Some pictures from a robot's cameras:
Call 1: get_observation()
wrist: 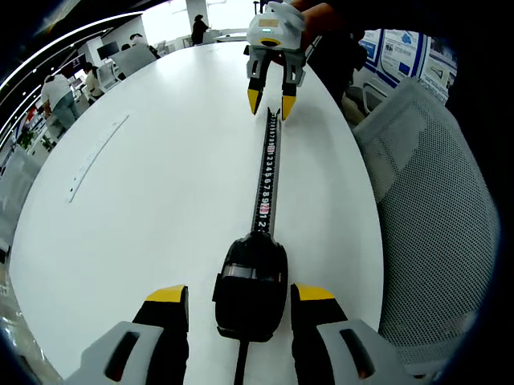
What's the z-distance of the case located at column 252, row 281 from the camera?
8.3 cm
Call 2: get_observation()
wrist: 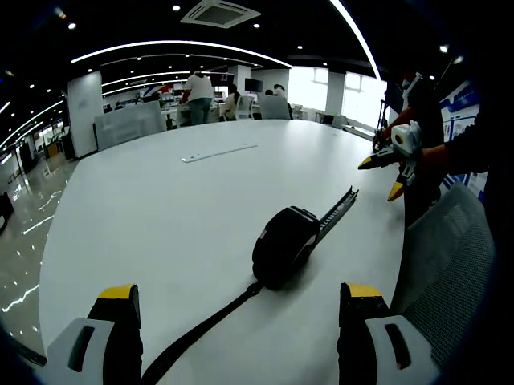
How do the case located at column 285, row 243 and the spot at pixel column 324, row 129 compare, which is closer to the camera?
The case located at column 285, row 243
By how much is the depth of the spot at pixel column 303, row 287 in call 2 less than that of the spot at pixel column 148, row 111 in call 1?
17.0 cm
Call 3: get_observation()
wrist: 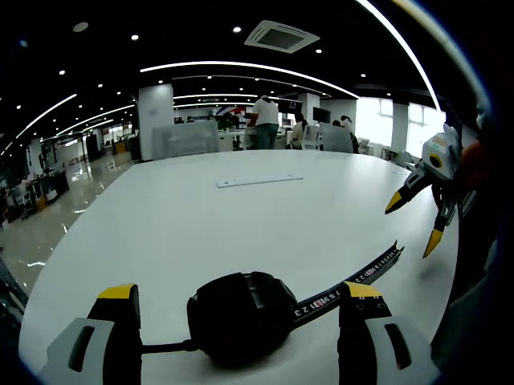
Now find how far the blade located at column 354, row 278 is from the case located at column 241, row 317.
18.0 cm
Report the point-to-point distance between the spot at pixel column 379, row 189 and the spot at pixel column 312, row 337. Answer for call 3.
61.3 cm
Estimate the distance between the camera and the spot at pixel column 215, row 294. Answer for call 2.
17.8 cm
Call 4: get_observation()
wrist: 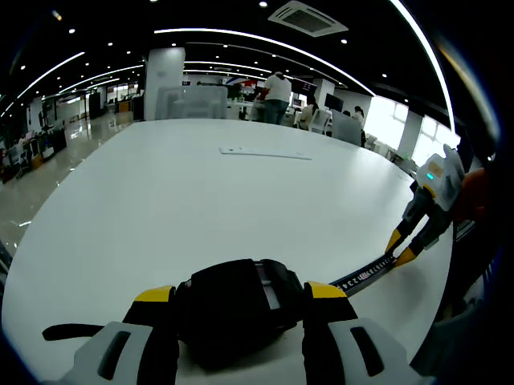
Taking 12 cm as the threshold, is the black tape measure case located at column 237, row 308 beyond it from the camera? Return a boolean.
False
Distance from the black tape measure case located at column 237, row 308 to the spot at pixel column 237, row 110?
369.3 cm
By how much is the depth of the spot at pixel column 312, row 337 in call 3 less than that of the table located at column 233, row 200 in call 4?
14.8 cm
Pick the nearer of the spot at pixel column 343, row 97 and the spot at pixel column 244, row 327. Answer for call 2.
The spot at pixel column 244, row 327
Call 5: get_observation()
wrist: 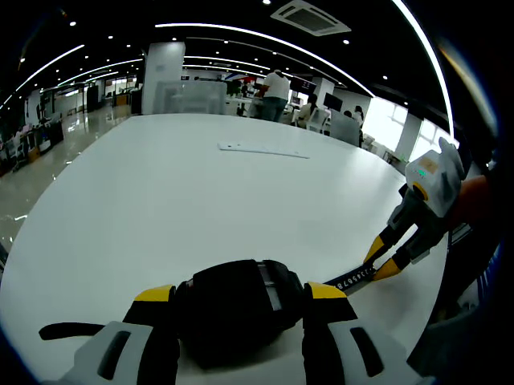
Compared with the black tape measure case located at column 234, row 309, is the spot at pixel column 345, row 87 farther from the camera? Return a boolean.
True
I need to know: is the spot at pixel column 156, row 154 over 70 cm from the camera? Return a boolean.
False
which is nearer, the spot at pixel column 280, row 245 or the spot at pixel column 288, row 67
The spot at pixel column 280, row 245
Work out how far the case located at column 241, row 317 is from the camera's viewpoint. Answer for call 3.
8.9 cm
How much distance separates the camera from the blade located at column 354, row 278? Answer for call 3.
18.3 cm
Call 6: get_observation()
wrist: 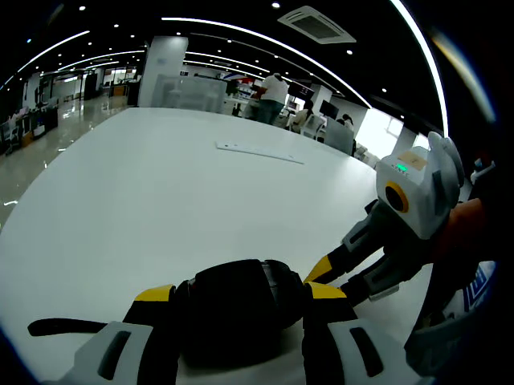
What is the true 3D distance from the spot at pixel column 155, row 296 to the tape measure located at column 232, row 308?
4.6 cm
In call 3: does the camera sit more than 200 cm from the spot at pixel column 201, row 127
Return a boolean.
False
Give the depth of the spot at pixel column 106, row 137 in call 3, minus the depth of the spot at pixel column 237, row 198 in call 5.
392.1 cm
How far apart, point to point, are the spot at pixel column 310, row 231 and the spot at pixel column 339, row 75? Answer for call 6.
584.1 cm
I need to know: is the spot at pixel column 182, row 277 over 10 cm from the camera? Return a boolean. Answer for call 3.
True
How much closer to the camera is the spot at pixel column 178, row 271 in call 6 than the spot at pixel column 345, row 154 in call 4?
60.5 cm
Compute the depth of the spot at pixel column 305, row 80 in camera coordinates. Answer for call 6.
537.8 cm
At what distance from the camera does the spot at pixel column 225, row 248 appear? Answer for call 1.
18.5 cm
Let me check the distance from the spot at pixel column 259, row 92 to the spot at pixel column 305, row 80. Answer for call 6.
491.1 cm
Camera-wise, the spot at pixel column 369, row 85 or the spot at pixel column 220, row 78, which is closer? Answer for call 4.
The spot at pixel column 369, row 85
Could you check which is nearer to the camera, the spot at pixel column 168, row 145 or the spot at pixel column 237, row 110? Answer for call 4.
The spot at pixel column 168, row 145
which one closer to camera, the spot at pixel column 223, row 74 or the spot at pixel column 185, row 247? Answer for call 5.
The spot at pixel column 185, row 247
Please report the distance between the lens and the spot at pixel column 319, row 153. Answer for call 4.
63.4 cm
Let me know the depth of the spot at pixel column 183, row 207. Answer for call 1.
21.2 cm
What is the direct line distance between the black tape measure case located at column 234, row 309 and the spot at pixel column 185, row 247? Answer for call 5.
13.3 cm
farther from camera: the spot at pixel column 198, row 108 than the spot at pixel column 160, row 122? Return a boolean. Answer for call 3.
True
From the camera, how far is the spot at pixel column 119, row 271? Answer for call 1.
16.7 cm
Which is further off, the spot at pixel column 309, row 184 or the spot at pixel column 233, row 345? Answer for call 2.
The spot at pixel column 309, row 184
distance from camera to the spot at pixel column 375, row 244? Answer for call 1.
17.9 cm
